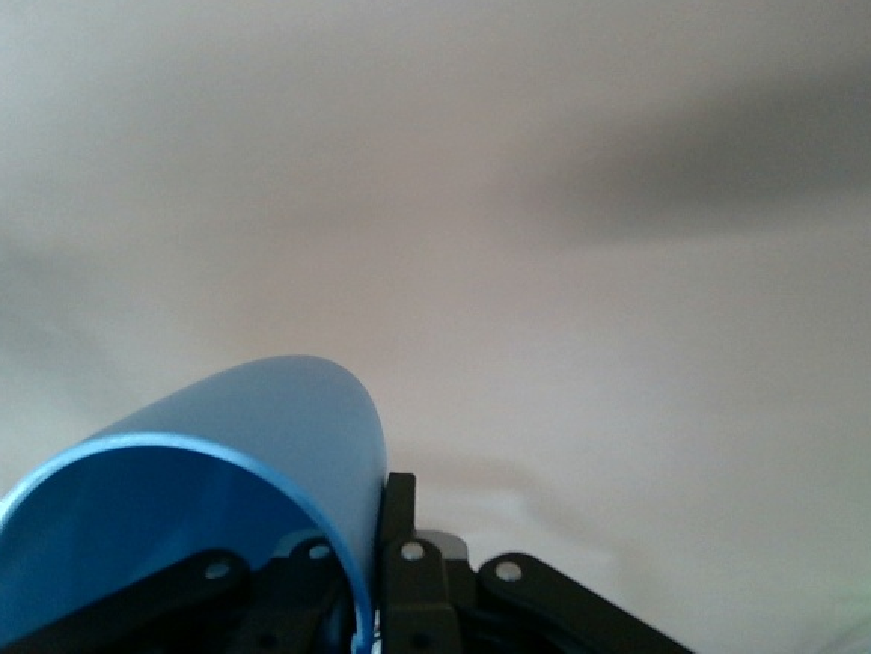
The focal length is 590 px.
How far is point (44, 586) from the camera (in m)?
0.129
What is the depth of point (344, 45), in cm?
34.7
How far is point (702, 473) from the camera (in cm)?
48.6
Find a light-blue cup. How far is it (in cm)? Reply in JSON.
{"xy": [262, 454], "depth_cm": 10.5}
